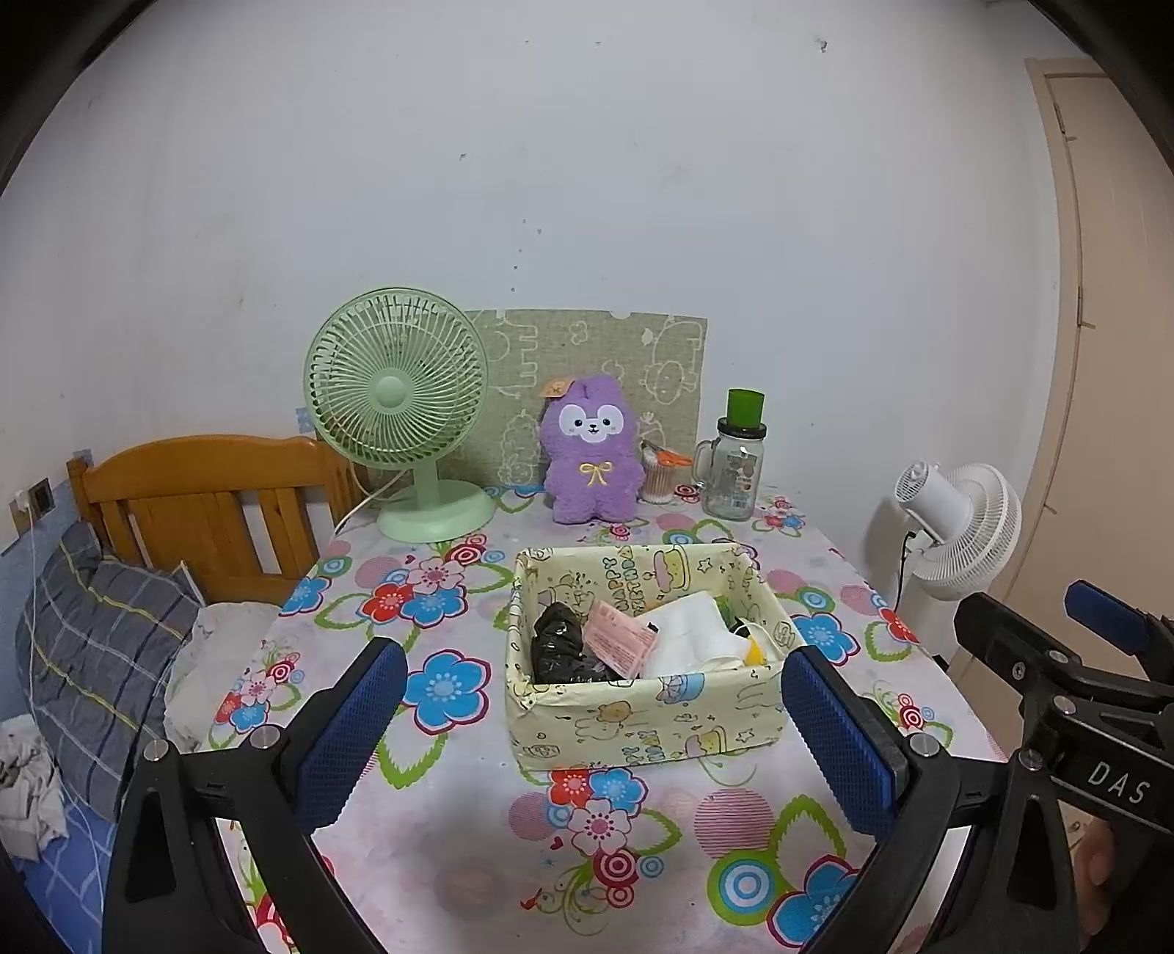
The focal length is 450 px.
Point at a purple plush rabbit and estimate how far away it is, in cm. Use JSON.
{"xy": [588, 428], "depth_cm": 61.8}
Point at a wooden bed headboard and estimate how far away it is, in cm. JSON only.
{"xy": [226, 465], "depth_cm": 62.7}
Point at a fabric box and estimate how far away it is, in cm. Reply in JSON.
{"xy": [690, 713], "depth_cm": 25.7}
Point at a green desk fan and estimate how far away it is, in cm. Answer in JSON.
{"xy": [397, 369], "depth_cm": 42.6}
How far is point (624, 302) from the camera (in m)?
0.634
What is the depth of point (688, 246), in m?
0.599
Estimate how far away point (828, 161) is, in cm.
52.5
